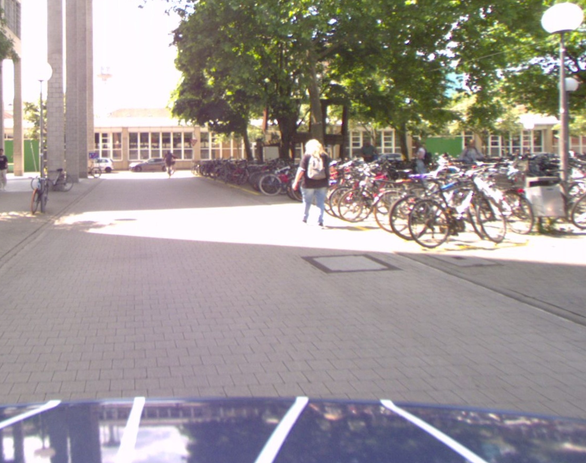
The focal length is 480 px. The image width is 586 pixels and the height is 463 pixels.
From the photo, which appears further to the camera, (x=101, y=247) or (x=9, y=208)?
(x=9, y=208)

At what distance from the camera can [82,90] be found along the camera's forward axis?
27.2 meters

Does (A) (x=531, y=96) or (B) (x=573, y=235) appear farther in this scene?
(A) (x=531, y=96)

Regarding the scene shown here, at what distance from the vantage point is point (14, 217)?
11.0m

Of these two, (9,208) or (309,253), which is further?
(9,208)

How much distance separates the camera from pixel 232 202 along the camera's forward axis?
14.7m

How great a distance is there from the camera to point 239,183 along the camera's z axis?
20902 millimetres

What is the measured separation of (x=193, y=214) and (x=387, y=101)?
16166mm

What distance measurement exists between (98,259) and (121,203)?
836 centimetres

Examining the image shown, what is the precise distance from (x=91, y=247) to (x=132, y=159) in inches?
1705

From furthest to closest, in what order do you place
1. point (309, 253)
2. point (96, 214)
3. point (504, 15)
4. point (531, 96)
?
point (531, 96) → point (504, 15) → point (96, 214) → point (309, 253)

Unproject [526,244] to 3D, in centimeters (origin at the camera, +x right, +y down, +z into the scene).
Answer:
(323, 10, 880)

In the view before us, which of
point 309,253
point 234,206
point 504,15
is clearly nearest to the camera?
point 309,253

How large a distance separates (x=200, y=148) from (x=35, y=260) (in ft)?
147

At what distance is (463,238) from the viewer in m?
9.42

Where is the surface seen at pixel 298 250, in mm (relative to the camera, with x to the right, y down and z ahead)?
(-25, 282, 8115)

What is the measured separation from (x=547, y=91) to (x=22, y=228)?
38.4 meters

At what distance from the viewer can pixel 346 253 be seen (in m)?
7.98

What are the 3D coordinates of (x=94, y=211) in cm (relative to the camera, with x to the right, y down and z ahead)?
(-557, -44, 1277)

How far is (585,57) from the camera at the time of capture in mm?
37812

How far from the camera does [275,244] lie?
337 inches

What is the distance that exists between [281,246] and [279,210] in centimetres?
453

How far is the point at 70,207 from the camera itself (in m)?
13.5
